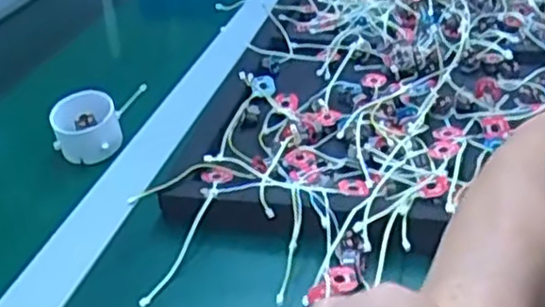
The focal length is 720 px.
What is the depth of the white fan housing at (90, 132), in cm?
57.6
